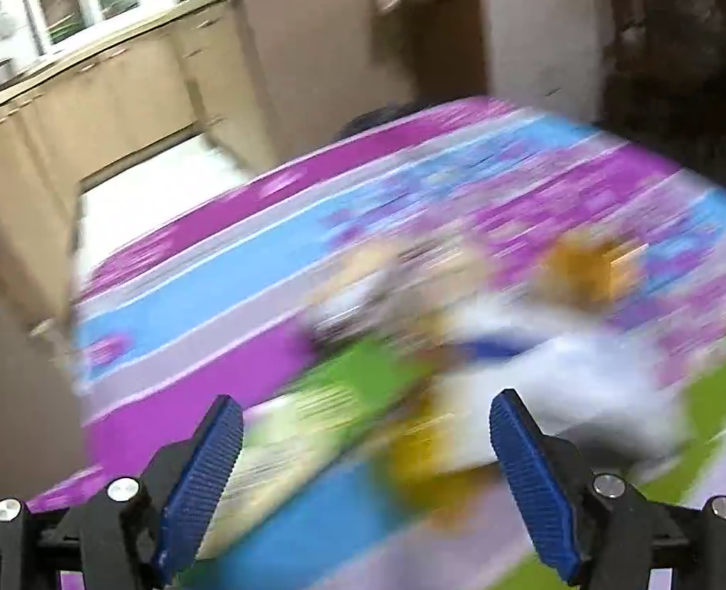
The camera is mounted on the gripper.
(1) Tell me which of pixel (422,169) and pixel (61,38) is more distant from the lens.
Solution: pixel (61,38)
(2) Please report the distance between the lens and pixel (235,315). (Unit: m) Leave out the unit.
Solution: 0.31
(3) Give me the depth of pixel (48,216). (Unit: m) Leave out the unit.
Solution: 1.31
